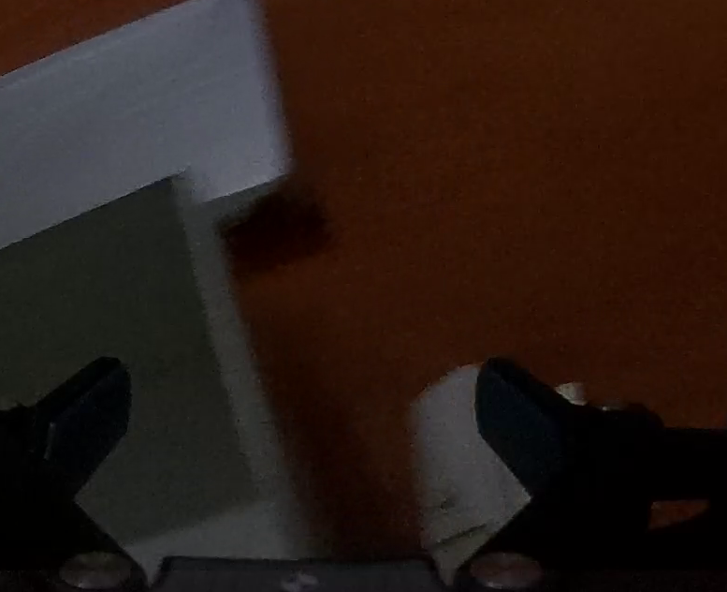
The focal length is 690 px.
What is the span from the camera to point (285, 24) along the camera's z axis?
1.768 ft

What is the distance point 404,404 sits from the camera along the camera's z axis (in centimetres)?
34.8

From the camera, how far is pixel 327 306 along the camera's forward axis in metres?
0.387

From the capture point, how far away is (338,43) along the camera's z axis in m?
0.510

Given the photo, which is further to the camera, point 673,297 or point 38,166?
point 38,166

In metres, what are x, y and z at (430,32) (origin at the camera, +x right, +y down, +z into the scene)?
(0.054, -0.197, 0.497)

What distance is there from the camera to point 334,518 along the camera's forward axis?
322 millimetres

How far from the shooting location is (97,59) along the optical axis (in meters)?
0.513

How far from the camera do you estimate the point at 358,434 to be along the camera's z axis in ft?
1.127

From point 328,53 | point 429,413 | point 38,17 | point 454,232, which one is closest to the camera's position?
point 429,413

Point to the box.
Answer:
[25,371]

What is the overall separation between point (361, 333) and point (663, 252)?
174 millimetres

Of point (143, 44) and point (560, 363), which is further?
point (143, 44)

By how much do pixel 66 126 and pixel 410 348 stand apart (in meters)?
0.307

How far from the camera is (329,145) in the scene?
0.453 metres

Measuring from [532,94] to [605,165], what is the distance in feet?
0.257

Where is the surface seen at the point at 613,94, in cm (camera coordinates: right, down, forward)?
(17.0, -12.8, 42.8)

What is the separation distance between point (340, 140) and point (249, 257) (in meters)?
0.104
